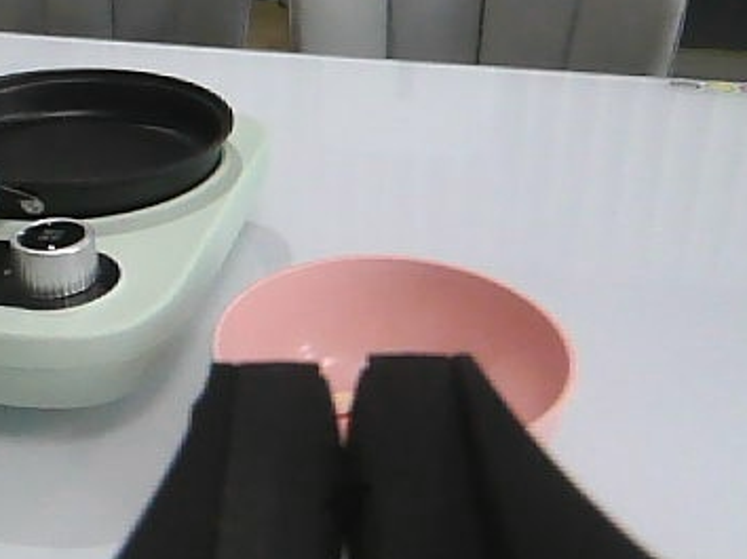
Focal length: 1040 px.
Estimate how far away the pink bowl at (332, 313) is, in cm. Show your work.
True size ≈ 13.1 cm
Edge pixels: (219, 330), (571, 348)
Apparent size = sqrt((571 - 219)^2 + (348 - 330)^2) = 352 px
Depth = focal length * true size / apparent size = 1040 * 13.1 / 352 = 38.7 cm
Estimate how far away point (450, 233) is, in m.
0.603
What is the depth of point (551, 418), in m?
0.341
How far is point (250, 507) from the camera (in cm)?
8.8
